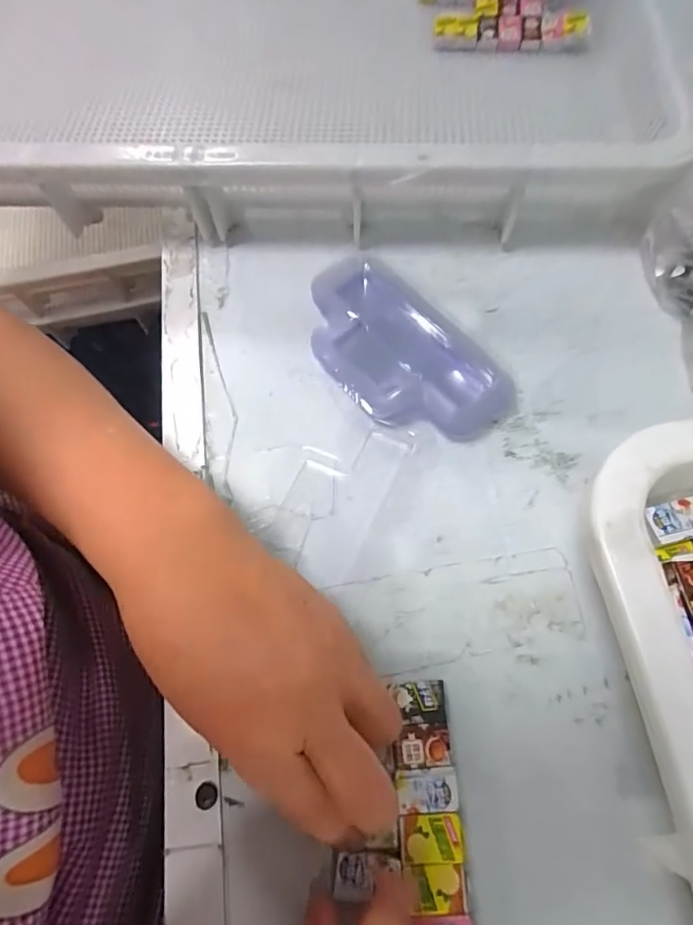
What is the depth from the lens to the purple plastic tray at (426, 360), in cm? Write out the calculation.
Edges: (316, 276), (491, 428)
True span parallel to the image plane ≈ 13.9 cm
Apparent span = sqrt((491 - 316)^2 + (428 - 276)^2) = 232 px
Focal length ≈ 510 px
Distance from the camera = focal length * true span / apparent span = 510 * 13.9 / 232 = 30.6 cm
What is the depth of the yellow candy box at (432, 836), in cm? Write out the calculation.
Edges: (400, 839), (464, 839)
True span parallel to the image plane ≈ 2.6 cm
Apparent span = 464 - 400 = 64 px
Distance from the camera = focal length * true span / apparent span = 510 * 2.6 / 64 = 20.7 cm
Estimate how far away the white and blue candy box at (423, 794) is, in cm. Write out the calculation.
Edges: (396, 791), (458, 792)
True span parallel to the image plane ≈ 2.6 cm
Apparent span = sqrt((458 - 396)^2 + (792 - 791)^2) = 62 px
Distance from the camera = focal length * true span / apparent span = 510 * 2.6 / 62 = 21.4 cm
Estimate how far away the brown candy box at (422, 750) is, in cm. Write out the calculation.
Edges: (393, 748), (451, 748)
True span parallel to the image plane ≈ 2.5 cm
Apparent span = 451 - 393 = 58 px
Distance from the camera = focal length * true span / apparent span = 510 * 2.5 / 58 = 22.0 cm
